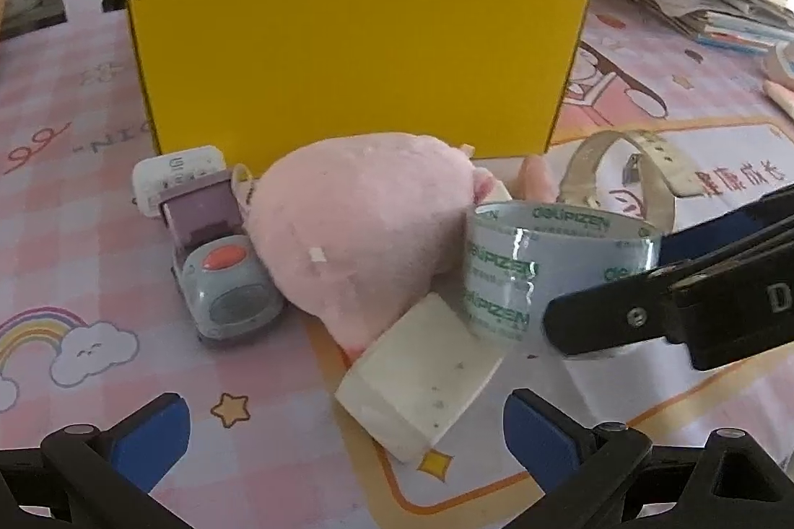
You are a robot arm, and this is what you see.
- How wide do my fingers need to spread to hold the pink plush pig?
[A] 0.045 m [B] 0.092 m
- B
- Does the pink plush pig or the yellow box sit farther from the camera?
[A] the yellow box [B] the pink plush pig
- A
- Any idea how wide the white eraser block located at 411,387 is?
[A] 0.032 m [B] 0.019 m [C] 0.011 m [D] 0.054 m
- D
